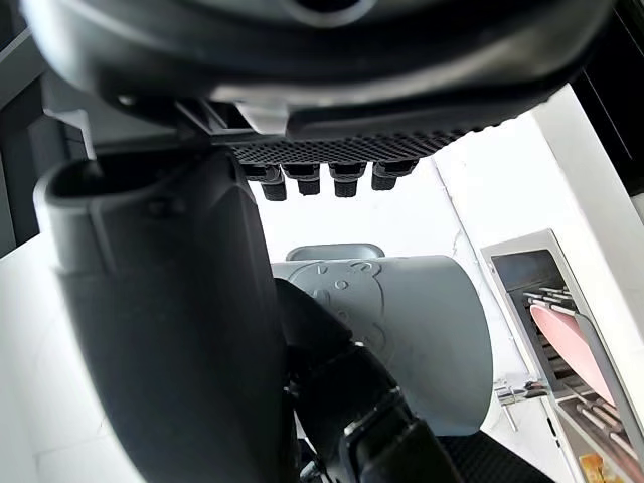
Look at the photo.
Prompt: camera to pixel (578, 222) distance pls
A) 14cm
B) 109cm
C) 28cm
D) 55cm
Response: C

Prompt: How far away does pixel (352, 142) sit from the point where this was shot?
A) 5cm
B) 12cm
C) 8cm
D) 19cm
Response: C

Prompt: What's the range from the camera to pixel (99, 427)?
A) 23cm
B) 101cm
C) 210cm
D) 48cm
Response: B

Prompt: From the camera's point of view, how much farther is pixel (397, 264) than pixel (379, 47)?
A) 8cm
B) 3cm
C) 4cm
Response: A

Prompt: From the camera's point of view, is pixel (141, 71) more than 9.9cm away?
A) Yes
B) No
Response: B

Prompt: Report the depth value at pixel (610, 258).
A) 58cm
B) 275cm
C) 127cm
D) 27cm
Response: D

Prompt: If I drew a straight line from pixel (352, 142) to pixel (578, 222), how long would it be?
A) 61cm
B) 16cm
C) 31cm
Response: C

